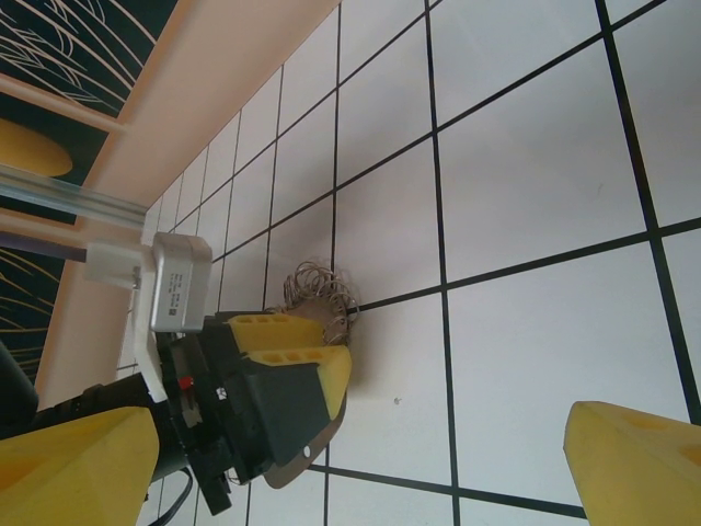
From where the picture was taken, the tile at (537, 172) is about 21 centimeters away.
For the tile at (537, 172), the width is 9 centimeters.
